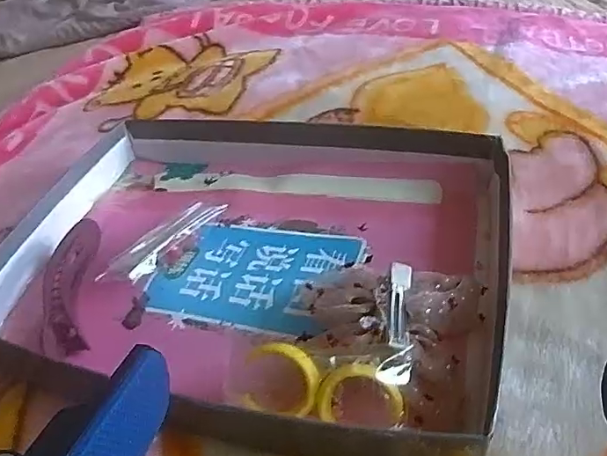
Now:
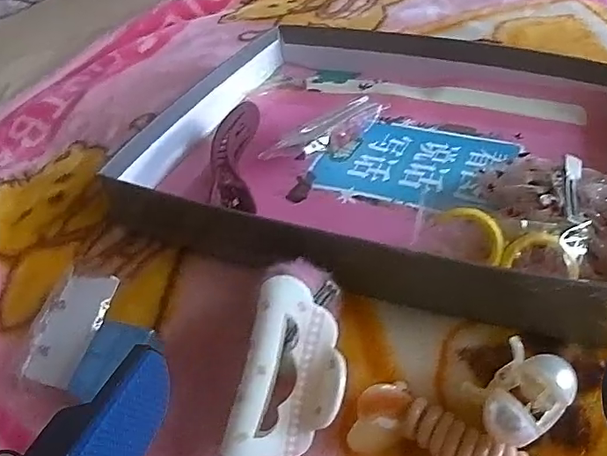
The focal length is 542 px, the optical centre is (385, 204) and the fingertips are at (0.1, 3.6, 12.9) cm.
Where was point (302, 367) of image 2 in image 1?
out of view
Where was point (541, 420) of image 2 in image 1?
out of view
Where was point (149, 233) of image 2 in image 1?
[3, 367]
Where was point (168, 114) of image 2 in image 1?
[16, 234]
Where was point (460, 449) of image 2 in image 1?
out of view
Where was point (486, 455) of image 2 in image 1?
out of view
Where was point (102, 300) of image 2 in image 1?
out of view
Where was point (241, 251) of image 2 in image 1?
[75, 388]
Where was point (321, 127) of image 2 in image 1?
[157, 240]
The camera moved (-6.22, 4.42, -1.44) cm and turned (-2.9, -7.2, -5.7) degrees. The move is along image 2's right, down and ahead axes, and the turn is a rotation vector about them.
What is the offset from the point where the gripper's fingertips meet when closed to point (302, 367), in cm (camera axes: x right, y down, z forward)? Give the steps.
Same point in image 1: out of view, so can't triangulate
Estimated depth ≈ 19.3 cm
Right of the camera ≈ -3.1 cm
Down from the camera ≈ 6.0 cm
Offset = (right, down, depth) - fingertips = (-3.1, 6.0, 19.3) - (0.1, 3.6, 12.9) = (-3.2, 2.4, 6.4) cm
Would the fingertips close on that exact spot? no
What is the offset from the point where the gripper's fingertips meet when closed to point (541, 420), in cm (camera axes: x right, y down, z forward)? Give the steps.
Same point in image 1: out of view, so can't triangulate
Estimated depth ≈ 17.4 cm
Right of the camera ≈ 5.5 cm
Down from the camera ≈ 7.6 cm
Offset = (right, down, depth) - fingertips = (5.5, 7.6, 17.4) - (0.1, 3.6, 12.9) = (5.4, 4.0, 4.5) cm
Would the fingertips close on that exact spot? no
